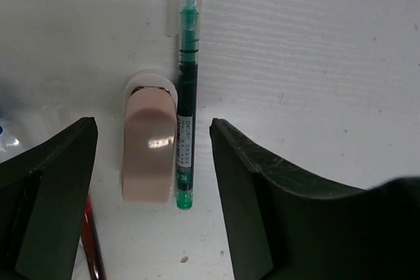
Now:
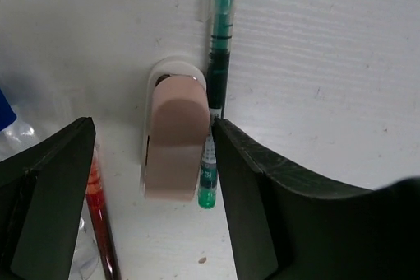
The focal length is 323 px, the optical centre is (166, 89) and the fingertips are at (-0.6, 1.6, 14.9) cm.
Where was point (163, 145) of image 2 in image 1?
[137, 151]
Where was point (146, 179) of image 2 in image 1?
[124, 184]
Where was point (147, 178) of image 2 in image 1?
[125, 183]
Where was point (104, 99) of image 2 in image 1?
[85, 109]
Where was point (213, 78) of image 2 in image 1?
[183, 88]
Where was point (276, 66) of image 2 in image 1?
[242, 75]
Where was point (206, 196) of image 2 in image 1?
[183, 198]
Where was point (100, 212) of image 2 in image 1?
[86, 215]
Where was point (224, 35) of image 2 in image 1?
[192, 49]
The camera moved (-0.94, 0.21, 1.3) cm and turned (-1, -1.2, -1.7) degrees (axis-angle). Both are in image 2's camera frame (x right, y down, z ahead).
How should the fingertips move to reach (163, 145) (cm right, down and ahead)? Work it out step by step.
Same point in image 1: (137, 151)
Lens distortion: small
Corrected for the turn = (137, 151) rotated by (1, 1.2, 1.7) degrees = (142, 144)
Parallax in x = 142 - 163 = -21 px
Pixels from centre = 142 - 166 = -24 px
Depth = (focal length * move right - pixels from centre * move ahead) / parallax = (323 * (-0.94) - (-24) * 1.3) / (-21) = (-303.62 - (-31.2)) / (-21) = -272.42 / (-21) = 13.0 cm
Right of the camera = (x - centre x) * depth / focal length = (163 - 166) * 13.0 / 323 = -0.1 cm
Down from the camera = (y - centre y) * depth / focal length = (145 - 89) * 13.0 / 323 = 2.3 cm
From the fingertips = (right, down, depth) - fingertips = (-0.1, 2.3, 13.0) - (-0.6, 1.6, 14.9) = (0.5, 0.7, -1.9) cm
Would closing now pinch that exact spot? maybe
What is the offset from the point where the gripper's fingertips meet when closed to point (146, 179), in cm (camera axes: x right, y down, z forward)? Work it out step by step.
Same point in image 1: (124, 184)
Lens distortion: small
Corrected for the turn = (124, 184) rotated by (1, 1.2, 1.7) degrees = (128, 176)
Parallax in x = 128 - 146 = -18 px
Pixels from centre = 128 - 166 = -38 px
Depth = (focal length * move right - pixels from centre * move ahead) / parallax = (323 * (-0.94) - (-38) * 1.3) / (-18) = (-303.62 - (-49.4)) / (-18) = -254.22 / (-18) = 14.1 cm
Right of the camera = (x - centre x) * depth / focal length = (146 - 166) * 14.1 / 323 = -0.9 cm
Down from the camera = (y - centre y) * depth / focal length = (179 - 89) * 14.1 / 323 = 3.9 cm
From the fingertips = (right, down, depth) - fingertips = (-0.9, 3.9, 14.1) - (-0.6, 1.6, 14.9) = (-0.3, 2.3, -0.8) cm
Would closing now pinch that exact spot? yes
